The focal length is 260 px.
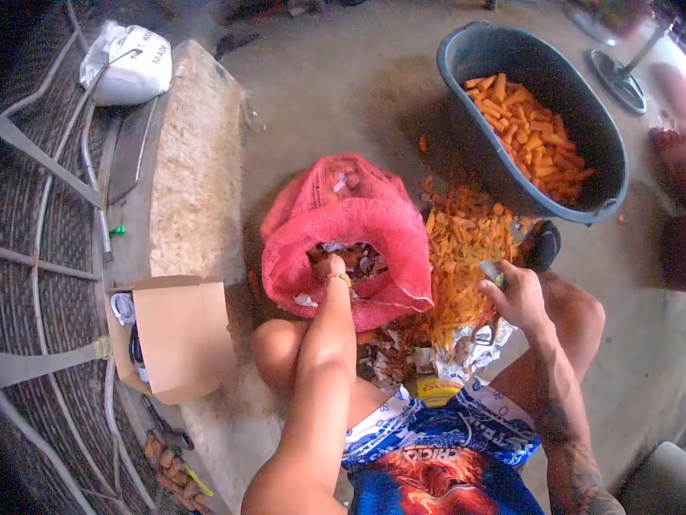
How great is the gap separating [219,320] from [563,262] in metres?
1.204

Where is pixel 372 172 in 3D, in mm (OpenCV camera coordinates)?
(73, -219, 647)

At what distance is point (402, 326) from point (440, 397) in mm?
267

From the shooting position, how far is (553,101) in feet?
1.962

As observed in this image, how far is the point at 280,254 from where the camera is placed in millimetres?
677

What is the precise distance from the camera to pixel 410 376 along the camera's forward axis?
77.4 cm

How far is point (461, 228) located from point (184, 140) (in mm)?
981

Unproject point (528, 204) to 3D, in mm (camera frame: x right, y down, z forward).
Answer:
(616, -188, 711)

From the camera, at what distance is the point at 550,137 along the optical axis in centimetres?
61.2

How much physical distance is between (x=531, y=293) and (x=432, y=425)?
312mm

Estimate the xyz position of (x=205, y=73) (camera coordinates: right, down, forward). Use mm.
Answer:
(-644, -837, 854)

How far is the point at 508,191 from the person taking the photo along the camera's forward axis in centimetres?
73.2

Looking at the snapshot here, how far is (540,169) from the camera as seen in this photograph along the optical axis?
2.065 ft

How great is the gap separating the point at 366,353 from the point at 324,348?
49.9 centimetres

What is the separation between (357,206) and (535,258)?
612 millimetres

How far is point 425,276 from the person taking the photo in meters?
0.597

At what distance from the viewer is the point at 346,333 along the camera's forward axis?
0.443 metres

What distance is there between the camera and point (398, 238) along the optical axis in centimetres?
57.8
